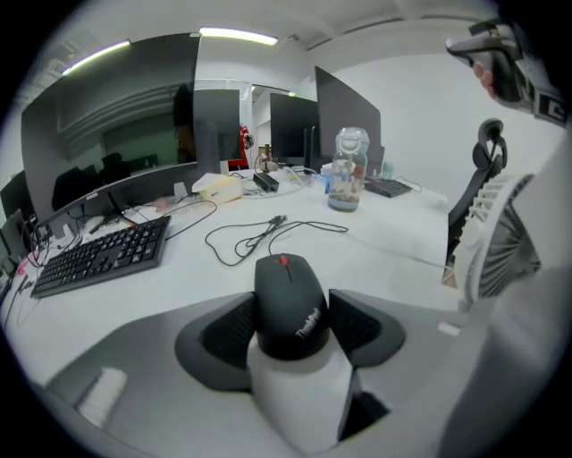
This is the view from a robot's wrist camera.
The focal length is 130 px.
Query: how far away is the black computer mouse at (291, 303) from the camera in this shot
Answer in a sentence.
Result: The z-distance from the camera to the black computer mouse at (291, 303) is 9.0 cm.
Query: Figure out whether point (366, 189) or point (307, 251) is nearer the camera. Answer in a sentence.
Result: Between point (307, 251) and point (366, 189), the one more in the foreground is point (307, 251).
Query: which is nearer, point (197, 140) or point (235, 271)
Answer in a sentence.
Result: Between point (197, 140) and point (235, 271), the one more in the foreground is point (235, 271).
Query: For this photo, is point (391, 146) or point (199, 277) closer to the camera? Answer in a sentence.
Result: For point (391, 146) versus point (199, 277), closer to the camera is point (199, 277).
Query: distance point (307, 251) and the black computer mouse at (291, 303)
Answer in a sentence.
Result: Going straight from point (307, 251) to the black computer mouse at (291, 303) covers 9.5 cm.
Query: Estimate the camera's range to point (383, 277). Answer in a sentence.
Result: Seen from the camera, point (383, 277) lies at a depth of 13.3 cm.
